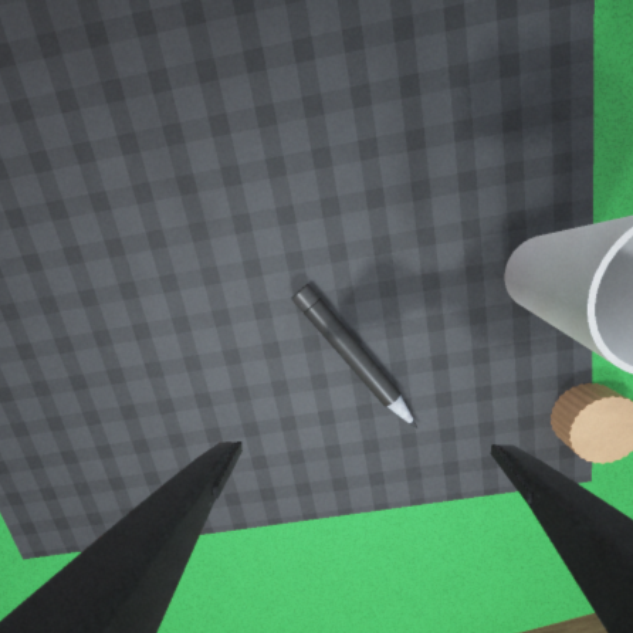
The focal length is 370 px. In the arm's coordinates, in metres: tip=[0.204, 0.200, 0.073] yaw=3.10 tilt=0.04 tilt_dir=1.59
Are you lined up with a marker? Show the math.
Marker: at (351, 351)
Spot straight below the gripper: (355, 357)
Error right in the picture ≈ -0.003 m
Error up in the picture ≈ 0.005 m
Picture right, in the arm's axes = (cos(yaw), sin(yaw)) = (cos(3.10), sin(3.10)) = (-0.999, 0.042)
Picture up, in the arm's axes = (-sin(yaw), cos(yaw)) = (-0.042, -0.999)
Move = error right × picture right + error up × picture up = -0.003 × (-0.999, 0.042) + 0.005 × (-0.042, -0.999) = (0.003, -0.005) m
New position = tip + move = (0.204, 0.200) + (0.003, -0.005) = (0.207, 0.195) m
Length of the move = √(0.003² + (-0.005)²) = 0.006 m
Lined up (within 0.02 m)? 0.006 < 0.02, so yes
